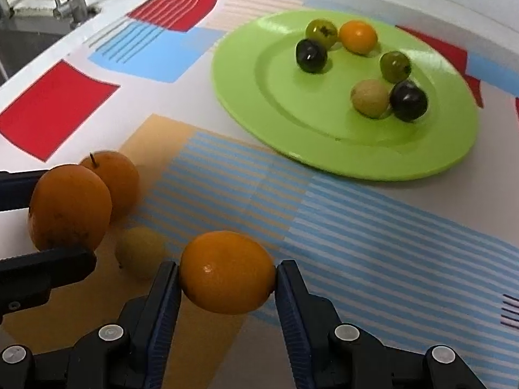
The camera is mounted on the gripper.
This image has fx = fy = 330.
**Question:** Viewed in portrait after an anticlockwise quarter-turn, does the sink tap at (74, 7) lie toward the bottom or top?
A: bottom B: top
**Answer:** A

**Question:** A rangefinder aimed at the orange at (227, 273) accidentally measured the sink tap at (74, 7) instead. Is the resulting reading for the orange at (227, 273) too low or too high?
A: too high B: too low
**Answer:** A

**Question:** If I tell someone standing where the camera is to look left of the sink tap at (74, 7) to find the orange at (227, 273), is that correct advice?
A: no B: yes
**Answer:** A

